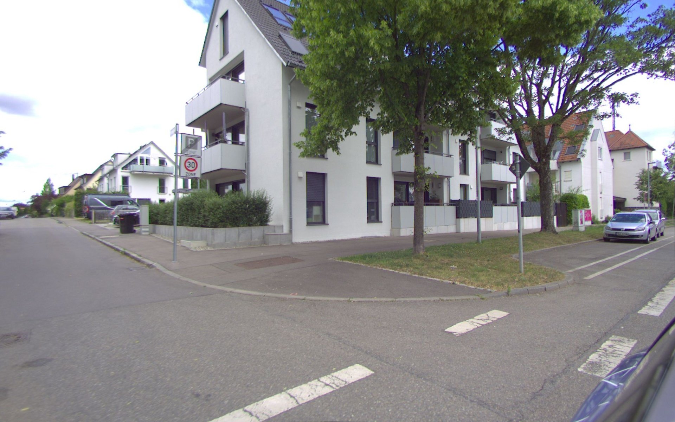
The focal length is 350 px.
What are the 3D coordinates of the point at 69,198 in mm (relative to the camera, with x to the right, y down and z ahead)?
(-33883, -1067, 44915)

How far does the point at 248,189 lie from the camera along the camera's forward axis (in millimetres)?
15951

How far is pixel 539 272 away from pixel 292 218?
8877 millimetres

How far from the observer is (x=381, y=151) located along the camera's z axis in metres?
17.7

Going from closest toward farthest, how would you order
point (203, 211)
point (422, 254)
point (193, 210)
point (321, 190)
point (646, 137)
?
point (422, 254) < point (203, 211) < point (193, 210) < point (321, 190) < point (646, 137)

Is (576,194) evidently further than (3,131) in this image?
Yes

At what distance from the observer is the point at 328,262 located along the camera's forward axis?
898cm

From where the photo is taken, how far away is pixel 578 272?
8.44 m

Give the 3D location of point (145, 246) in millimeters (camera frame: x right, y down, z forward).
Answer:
(-6751, 1373, 12551)

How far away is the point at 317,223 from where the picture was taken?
14.9 meters

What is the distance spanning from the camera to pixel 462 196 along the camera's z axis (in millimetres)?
22880

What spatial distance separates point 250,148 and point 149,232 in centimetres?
740

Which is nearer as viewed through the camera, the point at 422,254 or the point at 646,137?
the point at 422,254

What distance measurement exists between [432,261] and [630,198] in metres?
61.9

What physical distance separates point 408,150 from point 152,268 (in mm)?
8786

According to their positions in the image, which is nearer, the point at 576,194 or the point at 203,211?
the point at 203,211

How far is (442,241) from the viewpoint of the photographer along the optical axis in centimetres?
1461

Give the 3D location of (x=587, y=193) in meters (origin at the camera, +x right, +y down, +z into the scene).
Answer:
(25.22, -1.24, 34.53)

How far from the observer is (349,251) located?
36.2ft

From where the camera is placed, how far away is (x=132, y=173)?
4611 cm

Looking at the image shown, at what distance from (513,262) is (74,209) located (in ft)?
149

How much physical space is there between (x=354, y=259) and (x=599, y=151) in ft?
131

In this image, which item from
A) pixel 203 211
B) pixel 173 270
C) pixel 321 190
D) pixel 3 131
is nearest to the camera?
pixel 173 270
